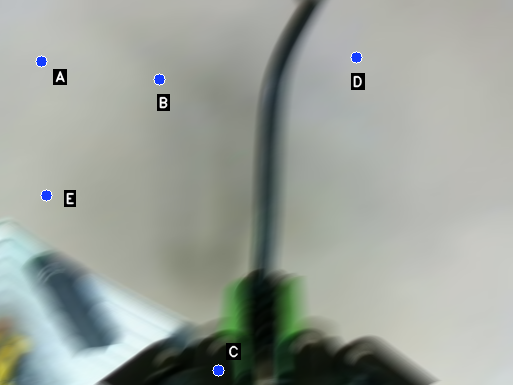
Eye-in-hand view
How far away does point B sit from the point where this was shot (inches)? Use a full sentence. Measured from the camera, point B is 7.5 inches away.
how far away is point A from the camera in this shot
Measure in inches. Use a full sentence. The image puts point A at a depth of 7.2 inches.
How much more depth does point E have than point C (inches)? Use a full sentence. The depth offset of point E relative to point C is 4.8 inches.
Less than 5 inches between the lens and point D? no
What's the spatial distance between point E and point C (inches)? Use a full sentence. A string stretched from point E to point C would measure 7.3 inches.
